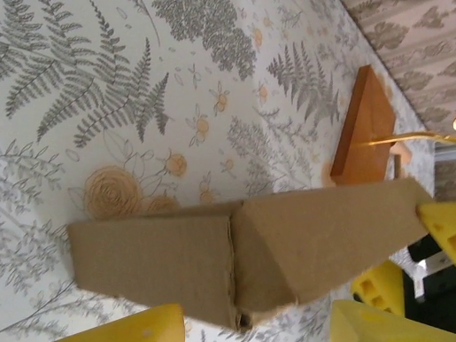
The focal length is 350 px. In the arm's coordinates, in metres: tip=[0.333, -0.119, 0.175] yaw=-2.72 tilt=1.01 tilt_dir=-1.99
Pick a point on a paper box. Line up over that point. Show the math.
Paper box: pixel (231, 254)
Where the gripper would land: (44, 282)
Gap right in the image ≈ 0.010 m
Gap up in the image ≈ 0.017 m
Image right, in the arm's axes = (cos(yaw), sin(yaw)) = (cos(-2.72), sin(-2.72)) = (-0.912, -0.409)
Image up, in the arm's axes = (-sin(yaw), cos(yaw)) = (0.409, -0.912)
Move = gap right × image right + gap up × image up = 0.010 × (-0.912, -0.409) + 0.017 × (0.409, -0.912) = (-0.002, -0.020) m
Goal = tip + move = (0.333, -0.119) + (-0.002, -0.020) = (0.331, -0.139) m
Length of the move = √((-0.002)² + (-0.020)²) = 0.02010 m
Lined up to begin with (within 0.02 m)? 0.02010 ≥ 0.02, so no
